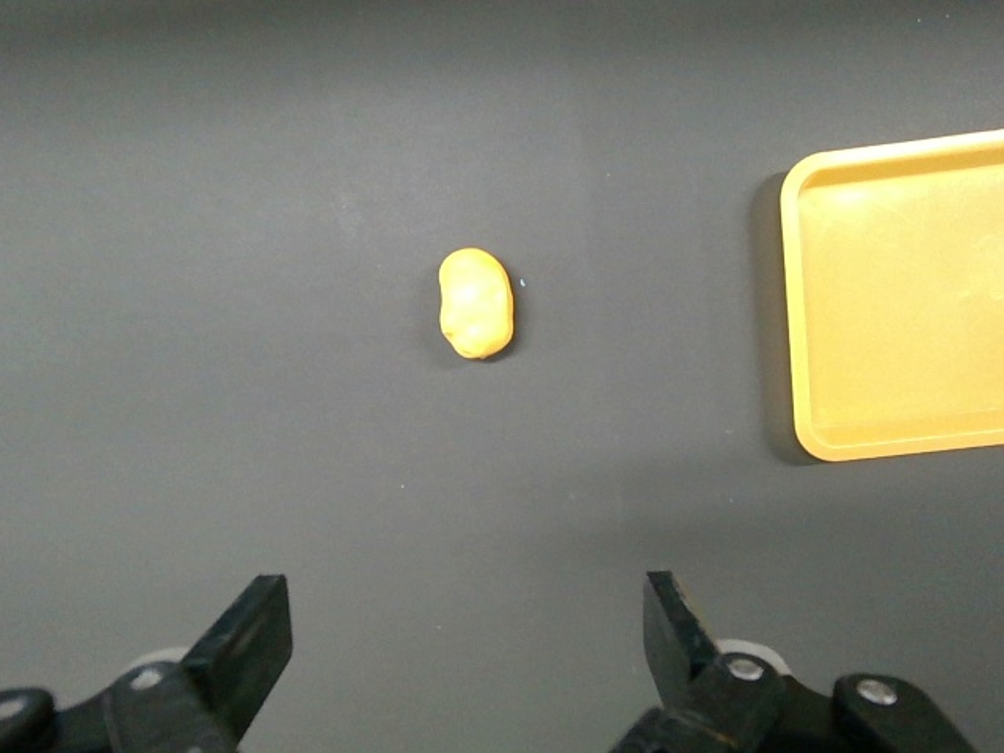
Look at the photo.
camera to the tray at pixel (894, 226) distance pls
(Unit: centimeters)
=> 52.3 centimeters
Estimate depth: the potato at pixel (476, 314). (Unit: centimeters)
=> 49.8 centimeters
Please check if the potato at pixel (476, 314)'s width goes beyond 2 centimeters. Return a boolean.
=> True
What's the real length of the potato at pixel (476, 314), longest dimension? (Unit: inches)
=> 3.6 inches
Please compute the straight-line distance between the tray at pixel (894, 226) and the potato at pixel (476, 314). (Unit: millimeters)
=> 372 millimeters
